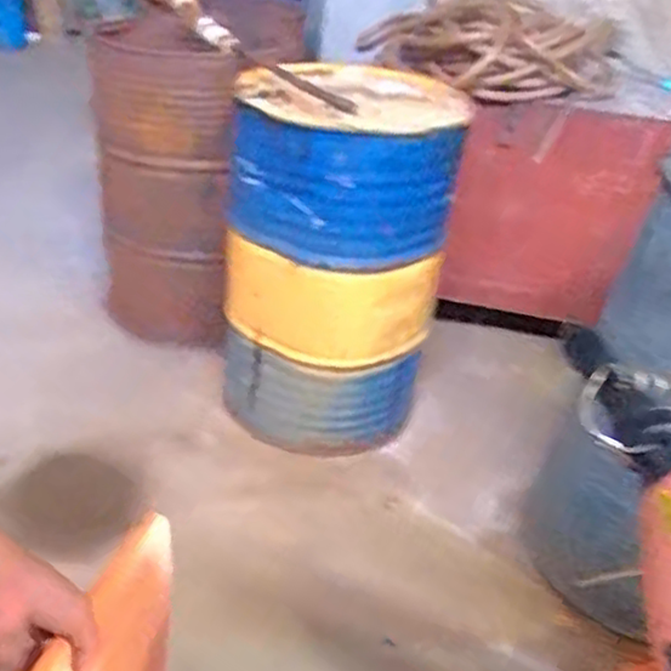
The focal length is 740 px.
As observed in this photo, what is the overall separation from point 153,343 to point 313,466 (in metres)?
0.787

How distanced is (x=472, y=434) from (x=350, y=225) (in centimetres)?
70.1

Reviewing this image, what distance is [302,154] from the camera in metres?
1.657

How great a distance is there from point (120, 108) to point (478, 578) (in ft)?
5.158

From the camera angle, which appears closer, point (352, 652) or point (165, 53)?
point (352, 652)

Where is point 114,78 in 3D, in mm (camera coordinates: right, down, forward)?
(-624, -720, 2135)

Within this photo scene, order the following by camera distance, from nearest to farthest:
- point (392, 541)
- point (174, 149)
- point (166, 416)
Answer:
1. point (392, 541)
2. point (174, 149)
3. point (166, 416)

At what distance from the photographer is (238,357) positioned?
6.895 ft

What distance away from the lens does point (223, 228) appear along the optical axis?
1.976m

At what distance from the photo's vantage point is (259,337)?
6.315 feet

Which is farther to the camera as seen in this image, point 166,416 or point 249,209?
point 166,416

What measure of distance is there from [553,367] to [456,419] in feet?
1.772

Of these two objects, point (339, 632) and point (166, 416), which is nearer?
point (339, 632)

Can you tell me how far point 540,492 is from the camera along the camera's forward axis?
1892 mm

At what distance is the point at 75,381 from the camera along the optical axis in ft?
8.222

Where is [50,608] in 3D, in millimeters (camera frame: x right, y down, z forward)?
(-209, 199, 513)

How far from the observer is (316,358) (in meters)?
1.856

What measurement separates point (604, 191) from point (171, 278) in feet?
4.154

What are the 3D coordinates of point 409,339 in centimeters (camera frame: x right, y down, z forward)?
(19.3, 1.2, 198.3)

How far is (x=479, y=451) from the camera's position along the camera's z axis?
6.554ft

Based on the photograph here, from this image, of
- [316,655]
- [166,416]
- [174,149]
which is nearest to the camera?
[316,655]

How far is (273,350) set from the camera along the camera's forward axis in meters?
1.907

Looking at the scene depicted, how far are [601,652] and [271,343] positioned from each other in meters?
1.035
